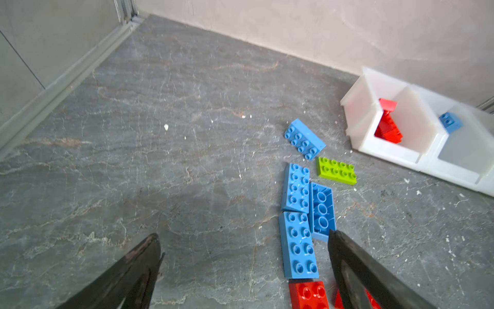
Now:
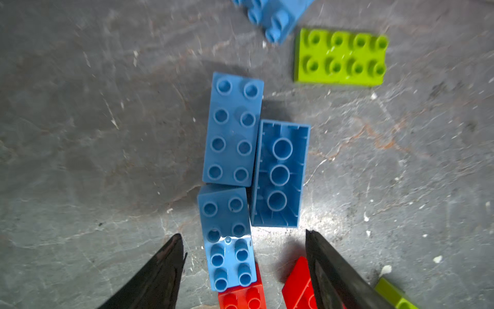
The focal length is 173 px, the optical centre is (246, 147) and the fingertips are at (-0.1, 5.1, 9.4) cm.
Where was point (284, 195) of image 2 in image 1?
[326, 220]
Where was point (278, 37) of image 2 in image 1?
[311, 157]
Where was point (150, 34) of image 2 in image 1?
[260, 147]
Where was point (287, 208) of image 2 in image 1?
[329, 227]
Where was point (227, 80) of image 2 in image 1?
[297, 165]
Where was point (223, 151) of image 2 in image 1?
[296, 191]
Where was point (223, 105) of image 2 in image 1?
[295, 173]
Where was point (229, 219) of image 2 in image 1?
[301, 226]
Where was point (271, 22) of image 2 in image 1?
[309, 151]
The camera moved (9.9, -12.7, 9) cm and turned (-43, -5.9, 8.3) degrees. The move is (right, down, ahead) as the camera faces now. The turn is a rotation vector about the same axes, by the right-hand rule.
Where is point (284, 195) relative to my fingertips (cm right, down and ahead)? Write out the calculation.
In image 1: (326, 220)
Lens distortion: small
Corrected for the turn = (326, 220) rotated by (43, 5.9, -8.3) degrees = (350, 69)
Shift in y = 69 - 195 = -126 px
Pixels from centre = 69 - 147 = -78 px
Depth = (focal length × move down - pixels from centre × move ahead) / shift = (173 × (-12.7) - (-78) × 9) / (-126) = (-2197.1 - (-702)) / (-126) = -1495.1 / (-126) = 11.9 cm
Right of the camera ≈ 2.6 cm
Down from the camera ≈ 3.1 cm
Offset = (right, down, depth) - fingertips = (2.6, 3.1, 11.9) - (-0.1, 5.1, 9.4) = (2.7, -2.0, 2.5) cm
Between the fingers? no
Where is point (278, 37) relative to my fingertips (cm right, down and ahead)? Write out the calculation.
In image 1: (311, 157)
Lens distortion: small
Corrected for the turn = (311, 157) rotated by (43, 5.9, -8.3) degrees = (348, -18)
Shift in x = 348 - 278 = 70 px
Pixels from centre = 348 - 246 = 102 px
Depth = (focal length × move right - pixels from centre × move ahead) / shift = (173 × 9.9 - 102 × 9) / 70 = (1712.7 - 918) / 70 = 794.7 / 70 = 11.4 cm
Right of the camera ≈ 2.1 cm
Down from the camera ≈ -6.8 cm
Offset = (right, down, depth) - fingertips = (2.1, -6.8, 11.4) - (-0.1, 5.1, 9.4) = (2.2, -11.9, 2.0) cm
Between the fingers? no
